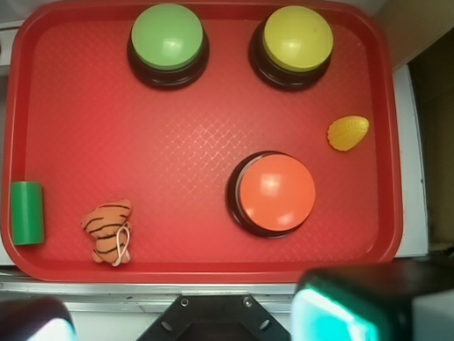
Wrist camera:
To line the yellow-capped button near (297, 37) up vertically with the pale green-capped button near (167, 37) in the picture, must the yellow-capped button near (297, 37) slide to the left?
yes
Looking from the camera, on which side of the green cylinder block near (28, 212) would you fail to find the round orange button near (274, 191), right or left?
left
Which half, bottom or top, does the green cylinder block near (28, 212) occupy after the frame is given a three-quarter turn anticlockwise?
top
To keep the round orange button near (274, 191) from colliding with the pale green-capped button near (167, 37), which sideways direction in the image should it not be moved, left or right?
left
Sweeping your eyes across from the right edge, would the yellow-capped button near (297, 37) be seen after or before the midpoint?
before
